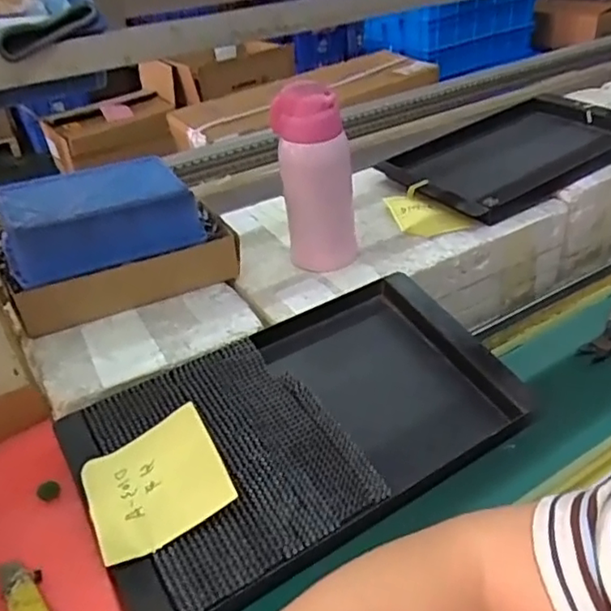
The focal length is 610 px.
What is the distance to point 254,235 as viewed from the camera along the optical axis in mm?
804

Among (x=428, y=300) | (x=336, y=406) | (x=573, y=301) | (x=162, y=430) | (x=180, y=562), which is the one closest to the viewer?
(x=180, y=562)

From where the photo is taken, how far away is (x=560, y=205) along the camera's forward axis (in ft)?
2.625

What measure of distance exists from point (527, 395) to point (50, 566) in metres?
0.418

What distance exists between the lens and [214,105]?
1.497m

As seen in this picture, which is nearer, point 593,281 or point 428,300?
point 428,300

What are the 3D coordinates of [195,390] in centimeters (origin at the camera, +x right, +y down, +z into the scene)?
(-9.7, 7.6, 54.5)

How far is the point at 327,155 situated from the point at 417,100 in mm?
841

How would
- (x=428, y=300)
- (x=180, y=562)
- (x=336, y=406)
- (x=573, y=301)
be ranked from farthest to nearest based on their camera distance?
(x=573, y=301)
(x=428, y=300)
(x=336, y=406)
(x=180, y=562)

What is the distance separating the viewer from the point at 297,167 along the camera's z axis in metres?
0.658

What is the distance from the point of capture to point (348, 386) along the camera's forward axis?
0.582 metres

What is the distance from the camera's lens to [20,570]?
0.448m

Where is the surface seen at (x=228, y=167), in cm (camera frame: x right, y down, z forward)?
(-15.1, -27.5, 124.6)

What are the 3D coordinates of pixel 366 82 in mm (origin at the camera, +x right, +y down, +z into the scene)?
(148, -530, 1464)

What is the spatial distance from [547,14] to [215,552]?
261.3 centimetres

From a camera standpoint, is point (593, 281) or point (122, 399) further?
point (593, 281)

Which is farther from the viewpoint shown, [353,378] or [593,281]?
[593,281]

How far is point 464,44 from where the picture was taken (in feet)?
7.550

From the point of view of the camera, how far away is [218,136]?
51.38 inches

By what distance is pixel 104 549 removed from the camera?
44.1 centimetres

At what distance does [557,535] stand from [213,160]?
105.4 centimetres

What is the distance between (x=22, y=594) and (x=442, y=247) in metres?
0.545

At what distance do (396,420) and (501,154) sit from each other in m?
0.529
